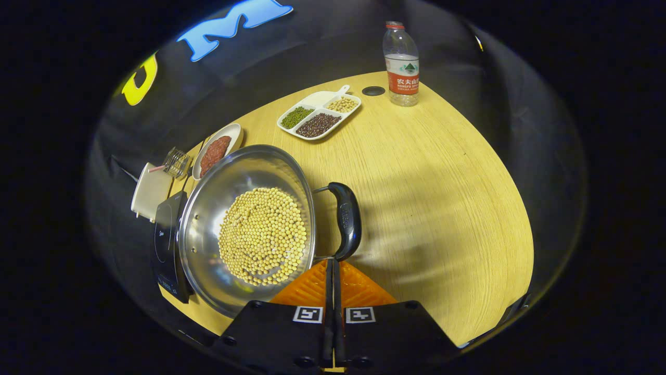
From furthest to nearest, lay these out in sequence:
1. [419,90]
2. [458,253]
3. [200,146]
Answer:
[200,146], [419,90], [458,253]

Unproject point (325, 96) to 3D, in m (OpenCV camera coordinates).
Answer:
(-0.019, -0.255, 0.335)

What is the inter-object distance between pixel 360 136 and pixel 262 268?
286 mm

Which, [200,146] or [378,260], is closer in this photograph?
[378,260]

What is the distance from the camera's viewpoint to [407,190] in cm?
20.2

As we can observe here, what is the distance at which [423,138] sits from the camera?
0.230 meters

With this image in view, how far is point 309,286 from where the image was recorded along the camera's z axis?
93mm

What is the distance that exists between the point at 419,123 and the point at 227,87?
57.3cm

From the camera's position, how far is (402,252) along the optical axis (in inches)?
6.70

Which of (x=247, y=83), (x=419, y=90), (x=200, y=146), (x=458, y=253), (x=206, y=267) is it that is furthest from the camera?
(x=200, y=146)

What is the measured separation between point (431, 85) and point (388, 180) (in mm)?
489

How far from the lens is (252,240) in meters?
0.229

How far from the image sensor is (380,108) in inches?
11.32

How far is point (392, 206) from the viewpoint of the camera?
200mm

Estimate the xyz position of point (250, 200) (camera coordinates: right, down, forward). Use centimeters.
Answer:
(-14.5, 1.7, 26.1)

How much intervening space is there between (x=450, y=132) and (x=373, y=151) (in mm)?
151

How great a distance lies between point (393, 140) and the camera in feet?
0.800

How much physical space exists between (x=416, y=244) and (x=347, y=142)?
0.205 metres

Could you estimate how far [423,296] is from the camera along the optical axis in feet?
0.445

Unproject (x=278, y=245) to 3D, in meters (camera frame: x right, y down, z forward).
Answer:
(-0.078, 0.085, 0.214)

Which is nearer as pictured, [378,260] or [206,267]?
[378,260]

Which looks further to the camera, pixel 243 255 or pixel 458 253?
pixel 243 255

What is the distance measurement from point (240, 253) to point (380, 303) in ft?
0.784
